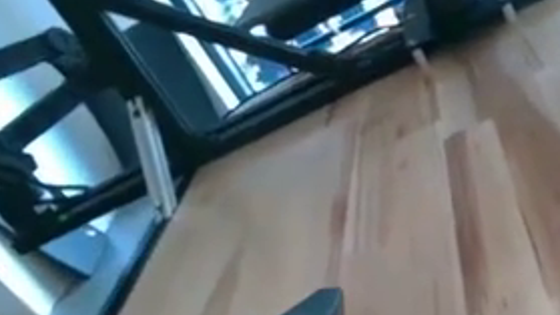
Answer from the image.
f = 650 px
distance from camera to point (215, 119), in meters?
0.915 meters.
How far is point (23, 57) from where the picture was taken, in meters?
0.814 meters.
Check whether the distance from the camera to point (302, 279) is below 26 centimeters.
No.
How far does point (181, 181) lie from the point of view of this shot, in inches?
32.6 inches.
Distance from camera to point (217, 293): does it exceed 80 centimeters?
No.
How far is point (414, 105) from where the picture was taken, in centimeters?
62.8 centimeters.
